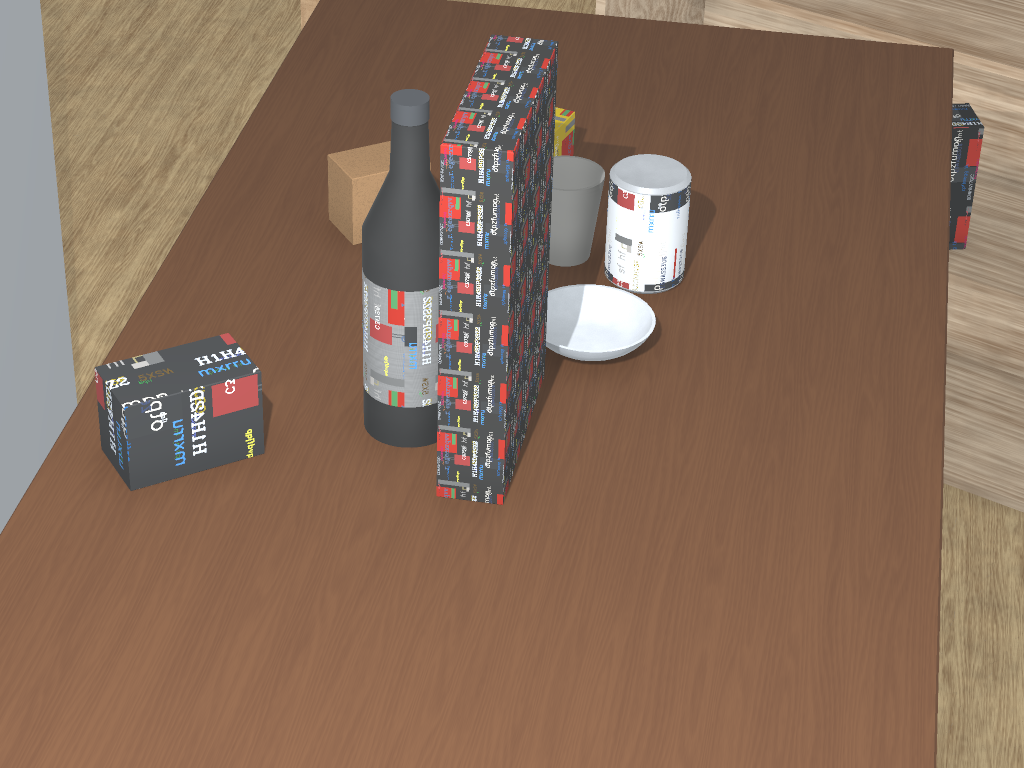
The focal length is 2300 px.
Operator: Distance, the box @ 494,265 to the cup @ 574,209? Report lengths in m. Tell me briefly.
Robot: Best guess: 0.41 metres.
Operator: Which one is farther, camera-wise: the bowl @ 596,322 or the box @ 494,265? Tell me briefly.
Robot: Probably the bowl.
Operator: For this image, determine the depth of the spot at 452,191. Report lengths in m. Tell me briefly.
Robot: About 1.68 metres from the camera.
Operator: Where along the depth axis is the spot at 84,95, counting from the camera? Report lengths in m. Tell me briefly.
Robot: The camera is 4.24 metres from the spot at 84,95.
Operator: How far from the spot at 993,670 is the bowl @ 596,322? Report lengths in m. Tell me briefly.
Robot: They're about 1.12 metres apart.
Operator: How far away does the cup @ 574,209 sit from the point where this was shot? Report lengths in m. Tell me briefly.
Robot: Roughly 2.11 metres.
